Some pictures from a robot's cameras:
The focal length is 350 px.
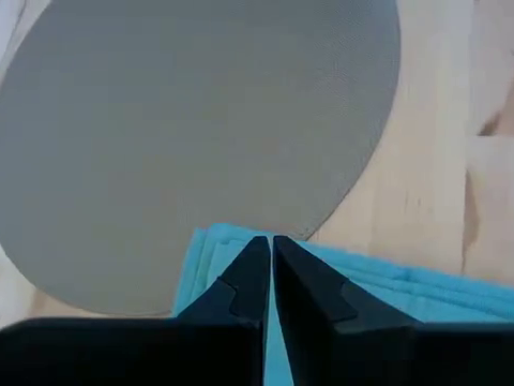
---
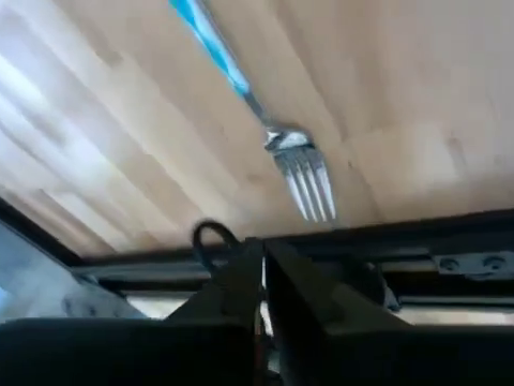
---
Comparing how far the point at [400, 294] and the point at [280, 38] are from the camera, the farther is the point at [400, 294].
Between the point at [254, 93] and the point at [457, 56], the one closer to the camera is the point at [457, 56].
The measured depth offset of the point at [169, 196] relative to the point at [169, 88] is 0.085m.
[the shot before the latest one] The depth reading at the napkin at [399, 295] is 0.168m.
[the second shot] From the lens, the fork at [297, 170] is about 0.219m away.
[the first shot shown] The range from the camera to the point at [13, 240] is 0.278m.
